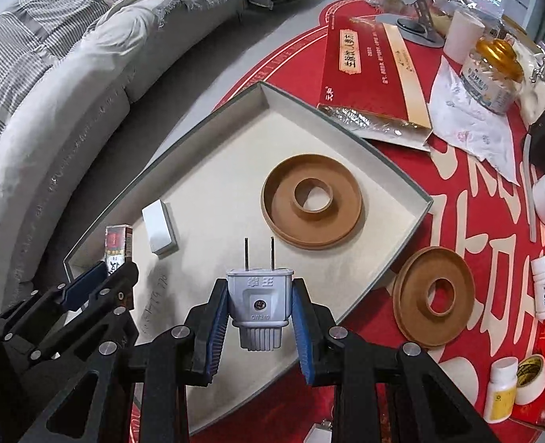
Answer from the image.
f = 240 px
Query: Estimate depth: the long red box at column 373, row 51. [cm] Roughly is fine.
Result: 25
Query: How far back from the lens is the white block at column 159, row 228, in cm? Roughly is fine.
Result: 20
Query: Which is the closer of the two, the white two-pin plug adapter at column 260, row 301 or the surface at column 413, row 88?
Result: white two-pin plug adapter at column 260, row 301
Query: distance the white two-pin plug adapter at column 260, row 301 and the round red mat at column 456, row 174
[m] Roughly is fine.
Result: 0.24
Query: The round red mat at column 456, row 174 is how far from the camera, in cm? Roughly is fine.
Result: 21
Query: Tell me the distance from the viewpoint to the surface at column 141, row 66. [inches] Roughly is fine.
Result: 26
